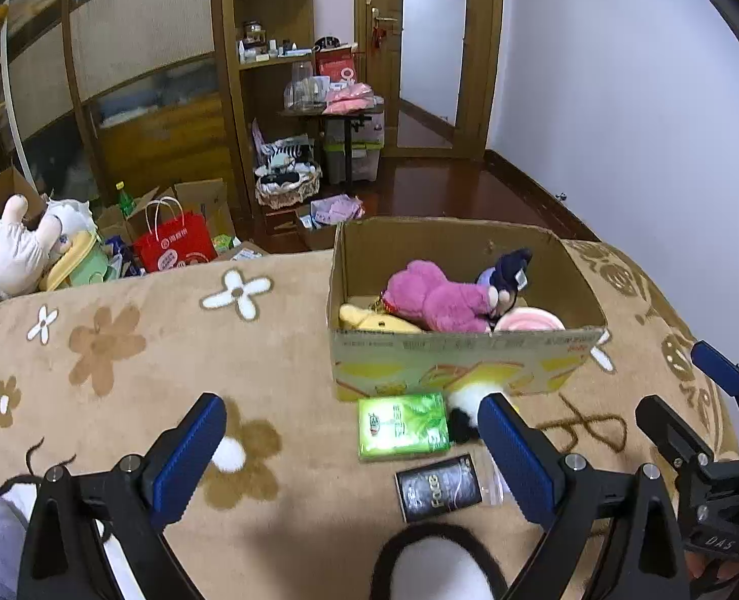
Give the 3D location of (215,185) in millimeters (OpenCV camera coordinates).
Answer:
(-562, -427, 998)

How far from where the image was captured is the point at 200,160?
1.095 meters

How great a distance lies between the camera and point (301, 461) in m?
0.241

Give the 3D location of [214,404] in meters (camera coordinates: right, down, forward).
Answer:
(-0.052, 0.035, 0.092)

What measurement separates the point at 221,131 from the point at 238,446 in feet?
4.041

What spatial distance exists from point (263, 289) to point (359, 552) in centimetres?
31.6

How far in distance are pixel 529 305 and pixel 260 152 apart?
1.235 m

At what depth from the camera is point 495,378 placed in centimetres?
25.8

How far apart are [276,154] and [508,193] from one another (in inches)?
52.37

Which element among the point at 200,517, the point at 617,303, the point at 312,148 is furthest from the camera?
the point at 312,148

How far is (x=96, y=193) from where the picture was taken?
3.310 ft

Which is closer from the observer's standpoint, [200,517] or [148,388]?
[200,517]

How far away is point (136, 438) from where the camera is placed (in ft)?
0.765

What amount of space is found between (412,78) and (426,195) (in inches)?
31.24

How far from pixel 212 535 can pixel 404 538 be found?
6.35 inches

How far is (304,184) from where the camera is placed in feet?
3.796

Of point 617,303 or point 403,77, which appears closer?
point 617,303

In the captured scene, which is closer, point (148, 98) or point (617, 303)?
point (617, 303)

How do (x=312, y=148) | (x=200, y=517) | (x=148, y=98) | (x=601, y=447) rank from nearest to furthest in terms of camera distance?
(x=200, y=517)
(x=601, y=447)
(x=148, y=98)
(x=312, y=148)

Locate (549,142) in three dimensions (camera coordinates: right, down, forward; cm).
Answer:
(101.1, -88.1, 137.1)

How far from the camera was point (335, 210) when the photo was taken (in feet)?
3.791

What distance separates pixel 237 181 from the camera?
117.3cm

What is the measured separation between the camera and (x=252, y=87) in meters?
1.027
